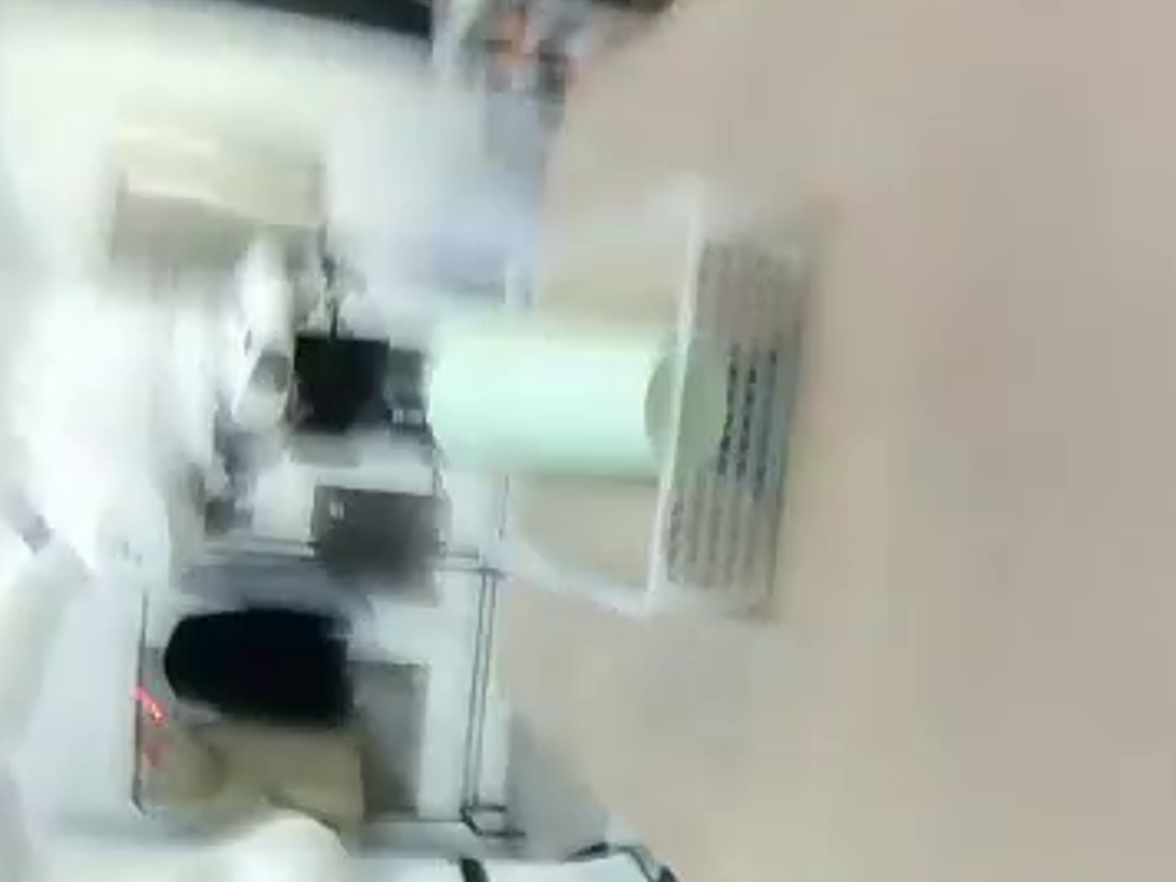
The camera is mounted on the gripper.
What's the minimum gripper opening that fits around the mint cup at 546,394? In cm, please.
7.8 cm
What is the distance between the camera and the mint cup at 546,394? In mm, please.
614 mm
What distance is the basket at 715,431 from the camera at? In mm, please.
590 mm
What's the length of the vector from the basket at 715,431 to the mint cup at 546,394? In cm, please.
9.1 cm
